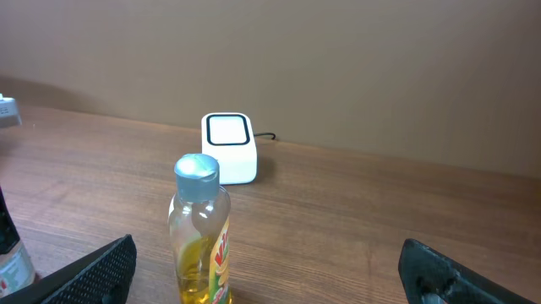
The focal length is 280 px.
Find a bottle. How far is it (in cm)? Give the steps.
Position in the image: (199, 214)
Edge pixels: (170, 229), (227, 228)
Span in pixels = √((227 - 170)² + (229 - 228)²) = 57 px
Actual span ≈ 4.2 cm
Depth = focal length × actual span / span in pixels = 280 × 4.2 / 57 = 20.6 cm
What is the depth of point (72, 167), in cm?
48.2
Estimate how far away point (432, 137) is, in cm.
57.0
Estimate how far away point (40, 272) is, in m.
0.288
